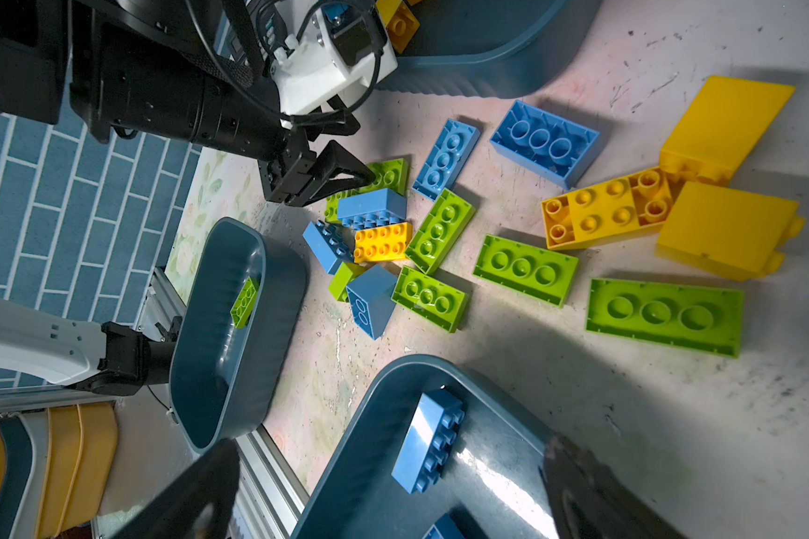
which direction does the blue tub @ (226, 360) need to be dragged to reach the yellow brick @ (734, 110), right or left?
(A) left (B) right
(B)
Keeping the camera still, which direction would the green brick @ (681, 316) have to move to be centred left-to-right in the image? Select left or right.
(A) left (B) right
(A)
If the robot picked up the blue tub @ (226, 360) and carried it to the green brick @ (681, 316), would that object end up farther from the camera or closer to it than where it started?
(A) farther (B) closer
(B)
